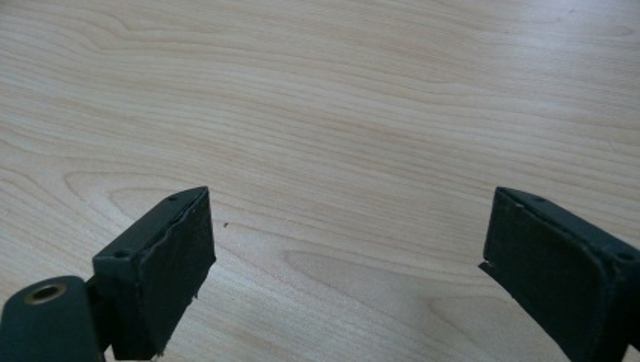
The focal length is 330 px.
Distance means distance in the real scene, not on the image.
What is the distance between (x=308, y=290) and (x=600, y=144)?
0.526 ft

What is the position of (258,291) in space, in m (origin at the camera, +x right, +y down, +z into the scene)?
(-0.023, 0.043, 0.126)

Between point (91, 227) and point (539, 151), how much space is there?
0.212 metres

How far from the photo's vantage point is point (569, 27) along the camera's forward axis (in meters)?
0.219

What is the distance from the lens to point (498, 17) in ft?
0.749

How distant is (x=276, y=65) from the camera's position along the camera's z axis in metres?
0.203

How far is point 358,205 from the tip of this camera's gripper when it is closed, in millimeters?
35

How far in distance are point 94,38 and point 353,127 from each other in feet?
0.641

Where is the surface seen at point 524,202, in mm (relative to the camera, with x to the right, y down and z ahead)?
(50, 5, 80)

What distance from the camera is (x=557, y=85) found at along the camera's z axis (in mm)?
187

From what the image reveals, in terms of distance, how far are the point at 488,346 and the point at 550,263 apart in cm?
5.7

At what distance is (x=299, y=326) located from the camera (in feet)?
0.388

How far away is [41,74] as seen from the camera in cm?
20.4

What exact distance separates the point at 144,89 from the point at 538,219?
0.670 feet

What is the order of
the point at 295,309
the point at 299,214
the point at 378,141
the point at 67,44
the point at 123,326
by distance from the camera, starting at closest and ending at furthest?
the point at 123,326, the point at 295,309, the point at 299,214, the point at 378,141, the point at 67,44

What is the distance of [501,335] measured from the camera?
0.376 ft

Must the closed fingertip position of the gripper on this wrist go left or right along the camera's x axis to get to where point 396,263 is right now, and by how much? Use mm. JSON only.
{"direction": "right", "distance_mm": 22}

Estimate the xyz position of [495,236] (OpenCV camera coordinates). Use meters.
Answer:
(0.049, 0.015, 0.090)

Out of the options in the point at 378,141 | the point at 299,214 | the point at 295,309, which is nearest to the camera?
the point at 295,309

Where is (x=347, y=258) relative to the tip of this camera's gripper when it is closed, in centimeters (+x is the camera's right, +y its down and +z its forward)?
(0.3, 2.5, 2.0)

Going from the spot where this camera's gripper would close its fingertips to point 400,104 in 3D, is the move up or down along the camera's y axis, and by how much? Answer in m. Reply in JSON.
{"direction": "up", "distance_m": 0.048}

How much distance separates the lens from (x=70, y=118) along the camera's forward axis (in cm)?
18.1

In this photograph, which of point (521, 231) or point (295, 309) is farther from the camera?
point (295, 309)

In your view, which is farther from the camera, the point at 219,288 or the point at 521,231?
the point at 219,288

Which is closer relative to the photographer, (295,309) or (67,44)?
(295,309)

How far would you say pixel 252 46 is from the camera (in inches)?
8.48

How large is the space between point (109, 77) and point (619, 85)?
30.1 centimetres
